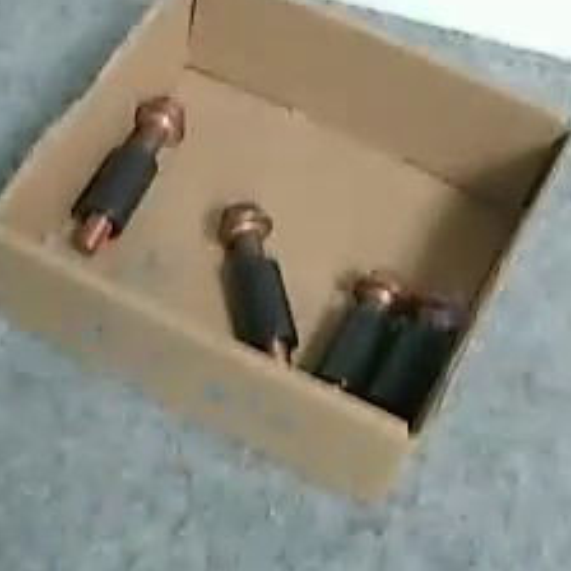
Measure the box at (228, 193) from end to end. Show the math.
Actual size ≈ 15.9 cm
Endpoints: (65, 112), (476, 317)
Size in the image = √((476 − 65)² + (317 − 112)²) = 459 px
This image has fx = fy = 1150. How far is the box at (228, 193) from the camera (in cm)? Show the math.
Depth = focal length × actual size ÷ size in the image = 1150 × 15.9 ÷ 459 = 39.8 cm
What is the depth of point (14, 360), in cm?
40.3
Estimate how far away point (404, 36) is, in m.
0.486
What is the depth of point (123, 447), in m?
0.391
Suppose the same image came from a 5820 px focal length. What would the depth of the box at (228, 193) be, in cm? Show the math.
Depth = focal length × actual size ÷ size in the image = 5820 × 15.9 ÷ 459 = 201.6 cm
